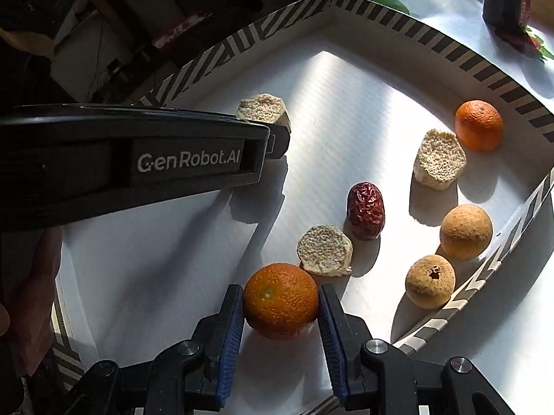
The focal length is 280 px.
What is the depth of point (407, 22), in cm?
15.0
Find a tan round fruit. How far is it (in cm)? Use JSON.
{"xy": [465, 232], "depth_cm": 10.2}
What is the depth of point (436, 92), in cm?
15.7
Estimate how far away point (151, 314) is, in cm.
15.8
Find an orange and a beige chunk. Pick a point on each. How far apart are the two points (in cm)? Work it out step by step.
Orange: at (279, 298), depth ~ 10.6 cm
Beige chunk: at (440, 162), depth ~ 12.5 cm
Gap in the image plane ~ 10.2 cm
Depth gap = 12.5 - 10.6 = 1.9 cm
Total distance = sqrt(gap in the image plane**2 + depth gap**2) = sqrt(10.2**2 + 1.9**2) = 10.4 cm
